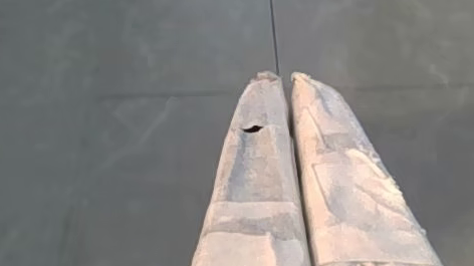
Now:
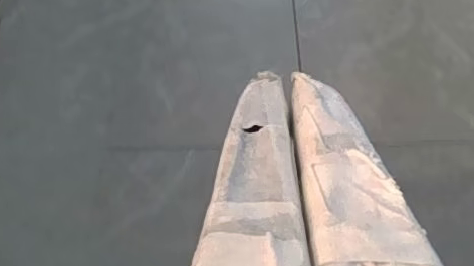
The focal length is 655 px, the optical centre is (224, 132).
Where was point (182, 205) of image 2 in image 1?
[163, 144]
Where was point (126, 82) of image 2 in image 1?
[110, 40]
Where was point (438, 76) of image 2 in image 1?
[401, 30]
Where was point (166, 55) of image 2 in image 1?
[148, 15]
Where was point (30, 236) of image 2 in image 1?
[23, 174]
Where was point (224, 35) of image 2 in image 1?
out of view
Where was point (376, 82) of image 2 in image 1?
[343, 36]
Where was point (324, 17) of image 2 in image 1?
out of view
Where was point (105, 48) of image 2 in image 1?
[91, 10]
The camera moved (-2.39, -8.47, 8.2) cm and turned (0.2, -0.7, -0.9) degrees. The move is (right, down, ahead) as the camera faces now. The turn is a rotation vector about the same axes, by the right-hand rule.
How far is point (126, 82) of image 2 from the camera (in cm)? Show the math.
In image 1: (110, 40)
Lens distortion: small
Without the rotation = (110, 40) rotated by (-0.2, 0.7, 0.9) degrees = (120, 41)
Disparity in y = 41 − 82 = -41 px
Pixels from centre = 41 − 132 = -91 px
Depth = (focal length × move down − pixels from centre × move ahead) ÷ disparity = (655 × (-8.47) − (-91) × 8.2) ÷ (-41) = (-5547.85 − (-746.2)) ÷ (-41) = -4801.65 ÷ (-41) = 117.1 cm
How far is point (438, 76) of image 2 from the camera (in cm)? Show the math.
In image 1: (401, 30)
Lens distortion: small
Without the rotation = (401, 30) rotated by (-0.2, 0.7, 0.9) degrees = (411, 35)
Disparity in y = 35 − 76 = -41 px
Pixels from centre = 35 − 132 = -97 px
Depth = (focal length × move down − pixels from centre × move ahead) ÷ disparity = (655 × (-8.47) − (-97) × 8.2) ÷ (-41) = (-5547.85 − (-795.4)) ÷ (-41) = -4752.45 ÷ (-41) = 115.9 cm
